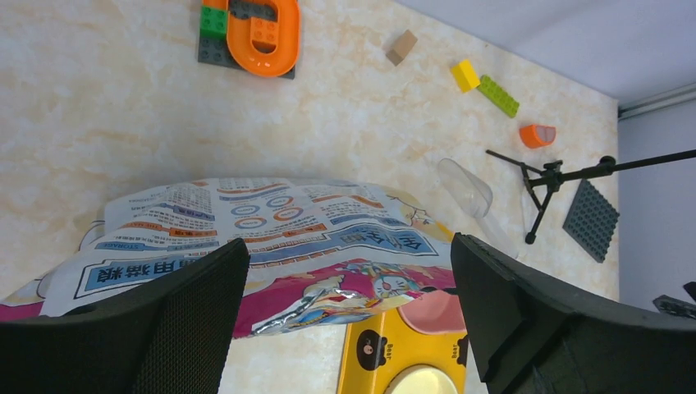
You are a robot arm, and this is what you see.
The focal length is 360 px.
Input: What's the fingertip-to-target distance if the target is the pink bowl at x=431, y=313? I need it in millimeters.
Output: ~439 mm.
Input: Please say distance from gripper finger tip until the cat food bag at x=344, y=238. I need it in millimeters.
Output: ~92 mm.
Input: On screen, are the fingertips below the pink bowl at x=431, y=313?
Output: No.
